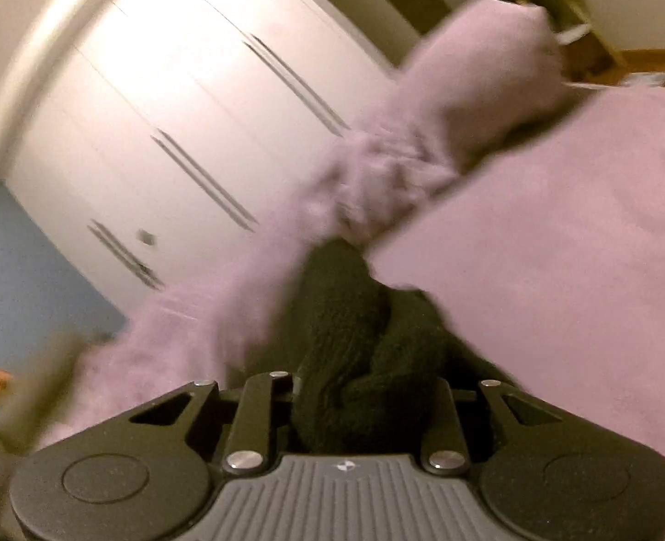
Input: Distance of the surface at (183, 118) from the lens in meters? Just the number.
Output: 1.86
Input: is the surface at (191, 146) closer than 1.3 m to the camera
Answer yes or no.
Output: no
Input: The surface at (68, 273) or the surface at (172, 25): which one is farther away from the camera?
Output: surface at (68, 273)
